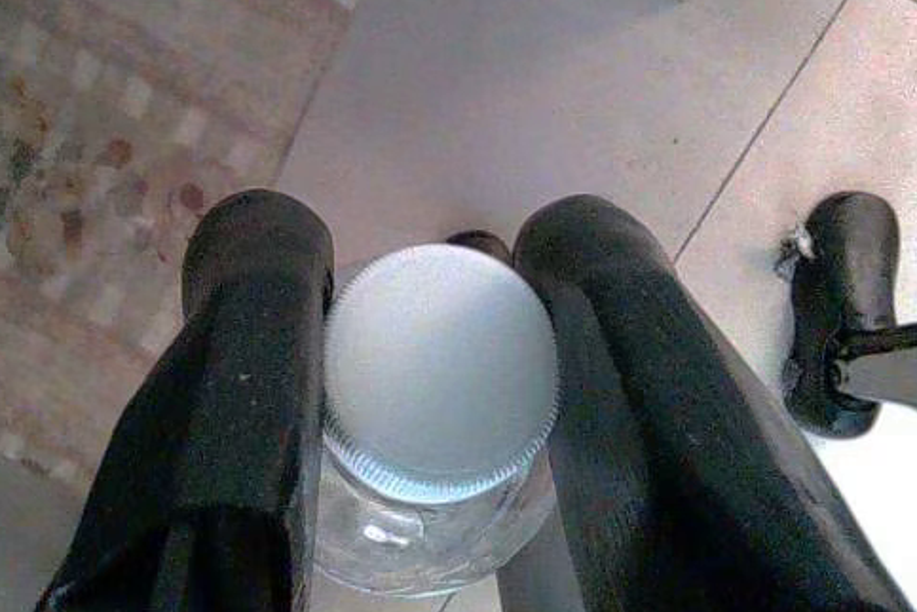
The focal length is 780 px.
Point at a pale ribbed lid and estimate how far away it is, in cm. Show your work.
Position in the image: (441, 373)
Endpoints: (442, 246), (442, 502)
Size in pixels = 502 - 246 = 256 px
Actual size ≈ 2.8 cm
Distance from the camera = focal length * actual size / size in pixels = 780 * 2.8 / 256 = 8.5 cm
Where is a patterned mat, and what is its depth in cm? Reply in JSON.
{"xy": [48, 116], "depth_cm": 66.3}
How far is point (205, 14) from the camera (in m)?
0.637
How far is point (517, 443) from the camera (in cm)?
8.0
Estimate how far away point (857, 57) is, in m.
0.596
